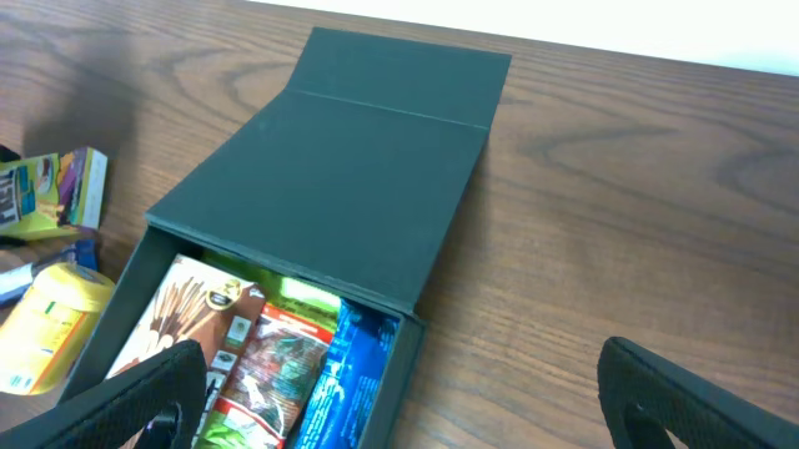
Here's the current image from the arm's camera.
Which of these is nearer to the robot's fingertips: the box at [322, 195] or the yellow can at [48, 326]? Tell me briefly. Should be the box.
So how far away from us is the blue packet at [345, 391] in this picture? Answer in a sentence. The camera is 0.258 metres from the blue packet at [345, 391].
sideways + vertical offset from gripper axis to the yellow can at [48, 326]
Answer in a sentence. The in-plane displacement from the gripper axis to the yellow can at [48, 326] amounts to 0.266 metres left and 0.127 metres down.
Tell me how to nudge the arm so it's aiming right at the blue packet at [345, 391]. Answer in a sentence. Slide 0.033 metres left and 0.135 metres down.
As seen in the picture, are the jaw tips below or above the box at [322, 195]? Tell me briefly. The jaw tips appear below the box at [322, 195] in the picture.
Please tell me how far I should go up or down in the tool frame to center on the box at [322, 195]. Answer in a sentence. The TCP, moving up or down in the gripper's frame to center on the box at [322, 195], needs to go 0.032 metres down.
